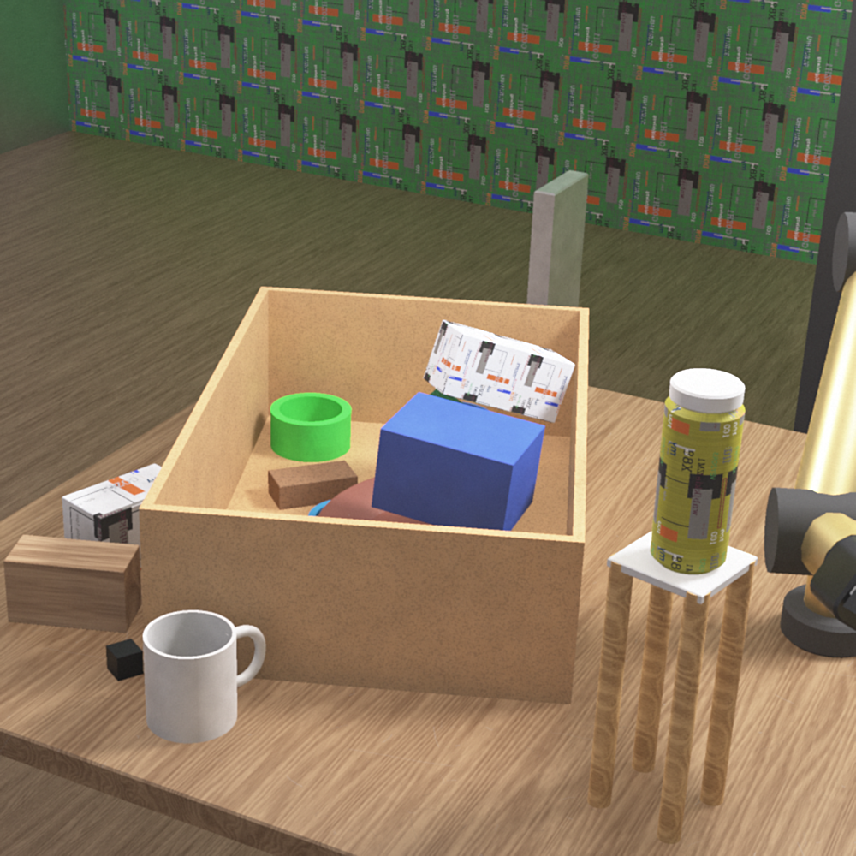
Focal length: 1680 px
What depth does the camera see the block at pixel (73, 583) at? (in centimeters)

162

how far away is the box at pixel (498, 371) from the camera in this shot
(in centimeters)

182

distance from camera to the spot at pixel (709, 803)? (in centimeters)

142

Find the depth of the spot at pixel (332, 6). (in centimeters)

531

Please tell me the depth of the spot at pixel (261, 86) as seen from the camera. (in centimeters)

553

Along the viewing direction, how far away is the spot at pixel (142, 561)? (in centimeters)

153

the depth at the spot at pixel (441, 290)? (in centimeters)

458

